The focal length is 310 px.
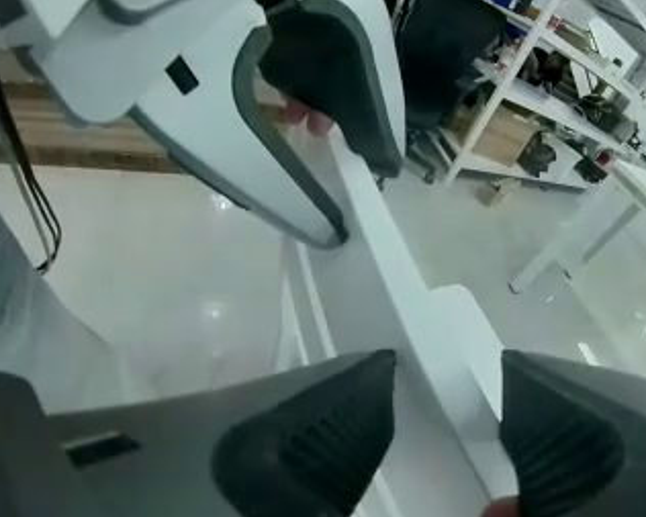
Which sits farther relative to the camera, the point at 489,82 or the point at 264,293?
the point at 489,82

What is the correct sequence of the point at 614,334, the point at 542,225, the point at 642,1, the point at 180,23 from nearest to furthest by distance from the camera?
the point at 180,23 < the point at 614,334 < the point at 542,225 < the point at 642,1

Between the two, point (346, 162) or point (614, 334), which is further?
point (614, 334)

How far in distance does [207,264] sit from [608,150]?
3.56 metres

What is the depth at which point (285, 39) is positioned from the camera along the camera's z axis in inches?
4.71

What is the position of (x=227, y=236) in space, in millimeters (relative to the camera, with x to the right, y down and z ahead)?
(-355, -77, 1208)

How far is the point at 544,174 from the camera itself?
1.74m

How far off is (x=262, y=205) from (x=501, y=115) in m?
1.82

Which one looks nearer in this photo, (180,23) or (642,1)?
(180,23)

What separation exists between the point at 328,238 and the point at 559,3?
162.1 cm

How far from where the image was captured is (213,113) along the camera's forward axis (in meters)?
0.09

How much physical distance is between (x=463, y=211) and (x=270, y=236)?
1.04 meters

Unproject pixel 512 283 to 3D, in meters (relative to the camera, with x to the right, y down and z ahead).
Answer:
(0.864, 0.147, 1.263)

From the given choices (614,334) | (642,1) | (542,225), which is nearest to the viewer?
(614,334)

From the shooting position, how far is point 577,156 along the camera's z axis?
65.04 inches

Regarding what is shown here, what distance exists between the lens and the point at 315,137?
6.23 inches

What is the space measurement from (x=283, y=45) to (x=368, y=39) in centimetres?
4.2

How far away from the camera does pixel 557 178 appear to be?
176.5 centimetres

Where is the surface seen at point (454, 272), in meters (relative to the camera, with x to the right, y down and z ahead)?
(0.576, 0.079, 1.297)

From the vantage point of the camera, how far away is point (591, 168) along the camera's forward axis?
1896mm

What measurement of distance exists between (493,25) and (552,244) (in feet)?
3.77

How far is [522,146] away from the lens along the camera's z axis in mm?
1526

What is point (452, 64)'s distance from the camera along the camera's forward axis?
1284 mm
